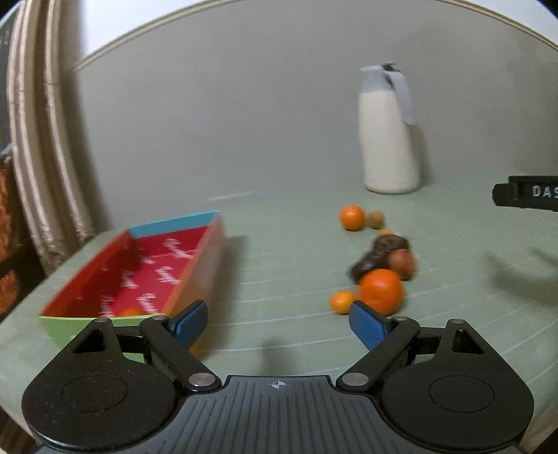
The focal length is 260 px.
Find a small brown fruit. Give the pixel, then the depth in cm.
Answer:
[376, 219], 36.4 cm

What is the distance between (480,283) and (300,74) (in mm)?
561

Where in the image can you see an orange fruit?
(131, 312)

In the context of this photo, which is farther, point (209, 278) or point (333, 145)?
point (333, 145)

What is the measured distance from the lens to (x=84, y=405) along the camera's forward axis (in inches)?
1.55

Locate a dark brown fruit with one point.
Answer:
(378, 256)

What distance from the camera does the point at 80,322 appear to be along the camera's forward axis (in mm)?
167

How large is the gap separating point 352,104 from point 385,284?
51.1cm

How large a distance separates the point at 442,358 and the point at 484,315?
17.7 centimetres

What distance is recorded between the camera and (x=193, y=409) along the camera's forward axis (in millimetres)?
48

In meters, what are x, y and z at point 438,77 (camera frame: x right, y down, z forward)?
(0.423, -0.430, 0.495)

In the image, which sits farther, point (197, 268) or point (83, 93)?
point (83, 93)

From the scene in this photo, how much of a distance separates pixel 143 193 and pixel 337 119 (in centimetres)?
55.1

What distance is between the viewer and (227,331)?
0.232 m

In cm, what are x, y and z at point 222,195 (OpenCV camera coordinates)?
(-14.4, -11.6, 65.5)

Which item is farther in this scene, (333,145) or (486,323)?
(333,145)

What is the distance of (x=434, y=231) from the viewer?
335mm

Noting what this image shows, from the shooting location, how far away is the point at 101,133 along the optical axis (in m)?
0.587

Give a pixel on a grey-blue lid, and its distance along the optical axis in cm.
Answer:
[373,82], 42.6 cm

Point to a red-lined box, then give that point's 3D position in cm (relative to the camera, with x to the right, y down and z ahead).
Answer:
(195, 279), at (-7.8, 3.7, 23.6)

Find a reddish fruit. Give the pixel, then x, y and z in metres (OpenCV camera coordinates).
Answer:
[405,263], at (0.126, 0.023, 0.240)

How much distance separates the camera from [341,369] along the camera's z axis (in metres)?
0.172

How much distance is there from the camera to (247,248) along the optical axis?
391 millimetres
